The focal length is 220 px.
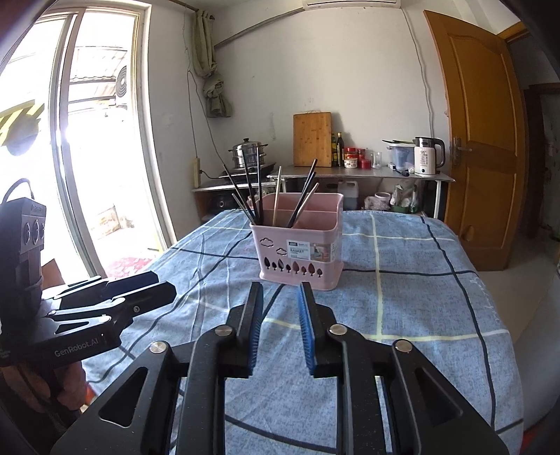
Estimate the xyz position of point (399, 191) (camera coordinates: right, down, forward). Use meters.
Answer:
(0.863, -0.313, 1.346)

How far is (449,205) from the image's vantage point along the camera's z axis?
1085mm

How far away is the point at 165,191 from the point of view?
1.34 m

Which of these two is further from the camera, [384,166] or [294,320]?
[384,166]

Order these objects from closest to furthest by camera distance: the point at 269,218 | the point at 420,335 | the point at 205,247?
the point at 420,335, the point at 269,218, the point at 205,247

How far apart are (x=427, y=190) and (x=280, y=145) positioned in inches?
48.37

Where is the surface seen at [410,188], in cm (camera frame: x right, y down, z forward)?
(94.2, -33.5, 131.4)

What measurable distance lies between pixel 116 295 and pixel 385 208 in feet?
5.17

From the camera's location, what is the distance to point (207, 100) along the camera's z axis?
5.076 feet

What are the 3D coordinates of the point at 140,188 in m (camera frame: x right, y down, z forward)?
(-1.027, -0.347, 1.340)

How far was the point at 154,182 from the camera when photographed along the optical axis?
1.30 meters

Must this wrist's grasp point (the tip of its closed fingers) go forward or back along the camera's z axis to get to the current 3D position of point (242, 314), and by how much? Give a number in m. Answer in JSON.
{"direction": "back", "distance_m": 0.038}

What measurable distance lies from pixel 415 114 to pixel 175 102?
1797 millimetres

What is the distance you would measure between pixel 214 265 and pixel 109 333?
1.227ft

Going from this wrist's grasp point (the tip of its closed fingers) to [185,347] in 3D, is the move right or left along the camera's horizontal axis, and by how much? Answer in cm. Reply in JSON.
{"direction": "left", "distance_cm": 3.8}

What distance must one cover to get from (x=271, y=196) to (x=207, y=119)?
5.311ft

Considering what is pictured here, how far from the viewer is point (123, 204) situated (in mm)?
2938

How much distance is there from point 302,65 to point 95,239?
12.776 ft

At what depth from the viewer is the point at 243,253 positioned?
1.599 ft

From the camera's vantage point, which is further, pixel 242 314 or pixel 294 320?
pixel 294 320

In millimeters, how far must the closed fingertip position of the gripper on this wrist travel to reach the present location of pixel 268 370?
154

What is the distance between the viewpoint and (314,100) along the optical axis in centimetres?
143.6

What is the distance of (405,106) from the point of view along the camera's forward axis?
1.19 m

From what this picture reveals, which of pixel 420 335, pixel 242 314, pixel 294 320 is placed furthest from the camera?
pixel 294 320

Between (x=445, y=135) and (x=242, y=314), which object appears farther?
(x=445, y=135)

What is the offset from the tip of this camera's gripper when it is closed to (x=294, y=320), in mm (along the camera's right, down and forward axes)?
(22, 86, 164)

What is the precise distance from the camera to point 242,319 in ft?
0.28
